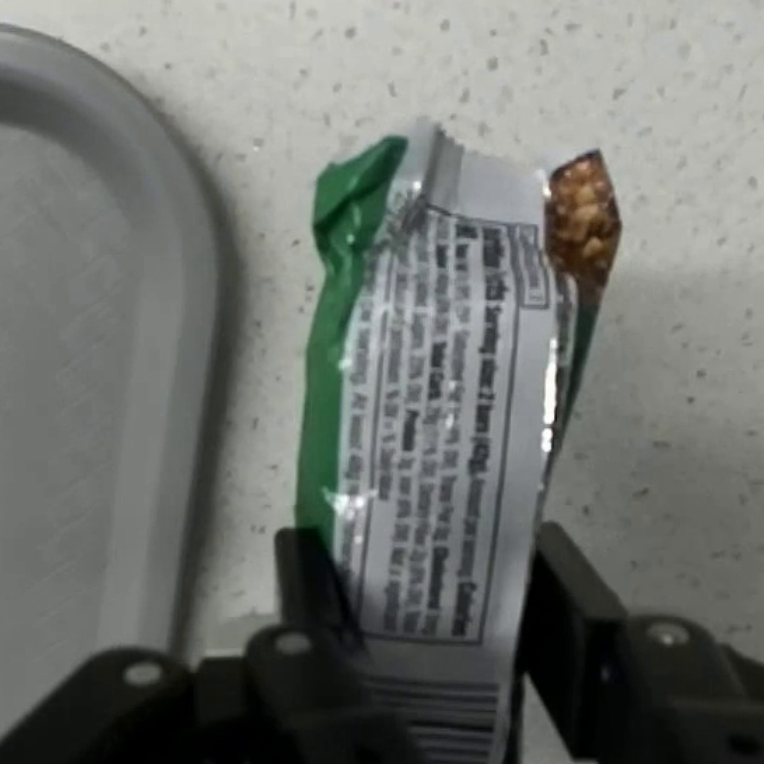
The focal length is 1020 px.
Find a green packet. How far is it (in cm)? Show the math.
Location: (466, 239)
Endpoints: (301, 437), (544, 483)
Size in the image = √((544 − 301)² + (483 − 437)²) = 247 px
True size ≈ 3.6 cm
Depth = focal length × true size / size in the image = 1020 × 3.6 / 247 = 14.9 cm
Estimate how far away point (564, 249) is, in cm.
15.1
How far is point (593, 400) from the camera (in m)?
0.265
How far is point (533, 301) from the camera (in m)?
0.142
